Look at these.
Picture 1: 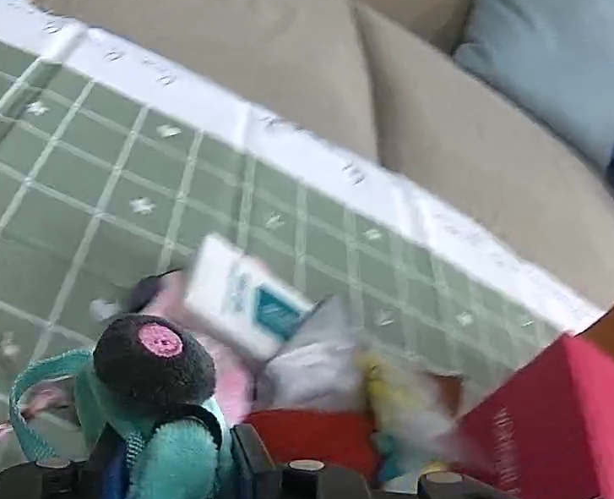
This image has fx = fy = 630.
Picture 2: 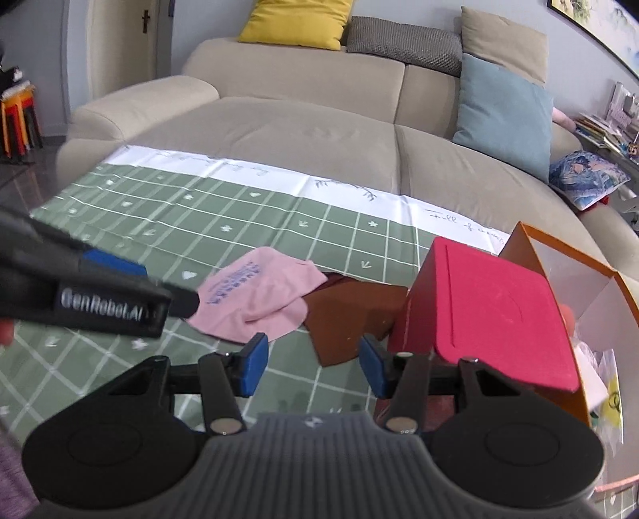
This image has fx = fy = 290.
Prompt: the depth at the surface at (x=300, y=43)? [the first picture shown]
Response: approximately 0.747 m

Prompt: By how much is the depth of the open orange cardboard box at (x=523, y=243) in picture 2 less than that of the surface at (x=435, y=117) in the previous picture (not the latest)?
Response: 0.555 m

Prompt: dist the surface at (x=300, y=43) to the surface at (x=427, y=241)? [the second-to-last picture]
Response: approximately 0.320 m

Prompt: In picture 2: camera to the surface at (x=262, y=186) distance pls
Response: approximately 0.470 m

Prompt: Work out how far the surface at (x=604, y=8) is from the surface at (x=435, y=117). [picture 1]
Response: approximately 0.656 m

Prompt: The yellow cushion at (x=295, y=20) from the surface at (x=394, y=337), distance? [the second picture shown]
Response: approximately 1.242 m

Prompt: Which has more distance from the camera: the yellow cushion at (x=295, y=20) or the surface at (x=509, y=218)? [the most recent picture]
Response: the yellow cushion at (x=295, y=20)

